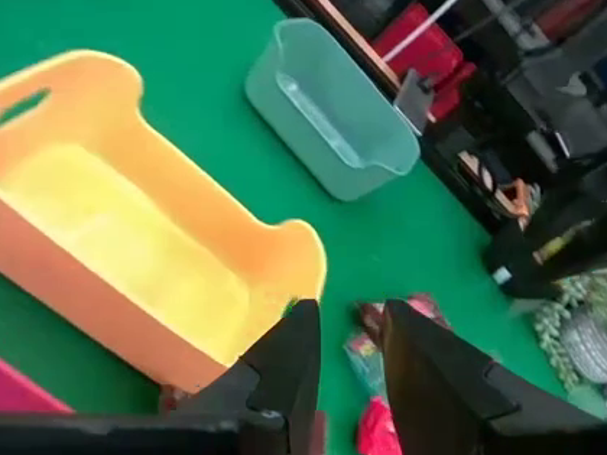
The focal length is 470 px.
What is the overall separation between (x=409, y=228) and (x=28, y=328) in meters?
0.357

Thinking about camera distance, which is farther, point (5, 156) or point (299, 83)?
point (299, 83)

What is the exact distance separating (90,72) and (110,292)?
0.112 m

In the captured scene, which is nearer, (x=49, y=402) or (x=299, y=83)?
(x=49, y=402)

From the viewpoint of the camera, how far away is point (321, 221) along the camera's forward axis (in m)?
0.373

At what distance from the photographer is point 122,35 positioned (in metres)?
0.327

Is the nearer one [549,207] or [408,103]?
[549,207]

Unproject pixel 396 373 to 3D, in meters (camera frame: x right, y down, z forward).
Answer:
(0.017, 0.027, 0.087)

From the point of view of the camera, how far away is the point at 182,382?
19.8 centimetres

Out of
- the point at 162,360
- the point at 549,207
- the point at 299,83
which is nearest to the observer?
the point at 162,360

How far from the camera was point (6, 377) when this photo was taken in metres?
0.120

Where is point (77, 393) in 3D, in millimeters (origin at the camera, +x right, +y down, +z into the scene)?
(-94, 69, 190)

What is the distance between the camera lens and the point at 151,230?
0.254 metres

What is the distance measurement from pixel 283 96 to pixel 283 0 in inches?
9.38

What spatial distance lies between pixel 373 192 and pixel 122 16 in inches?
10.29

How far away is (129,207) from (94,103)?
0.184 ft

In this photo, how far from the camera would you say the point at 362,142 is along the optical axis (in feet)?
1.496

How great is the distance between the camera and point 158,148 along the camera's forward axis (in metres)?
0.247

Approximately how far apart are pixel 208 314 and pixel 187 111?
0.155 metres

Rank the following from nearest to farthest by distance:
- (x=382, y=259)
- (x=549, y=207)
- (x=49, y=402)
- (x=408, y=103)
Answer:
1. (x=49, y=402)
2. (x=549, y=207)
3. (x=382, y=259)
4. (x=408, y=103)

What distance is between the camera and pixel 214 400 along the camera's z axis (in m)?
0.060

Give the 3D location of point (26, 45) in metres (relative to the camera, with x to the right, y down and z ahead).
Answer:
(-0.159, -0.105, 0.266)

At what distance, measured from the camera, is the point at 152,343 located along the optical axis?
180 mm
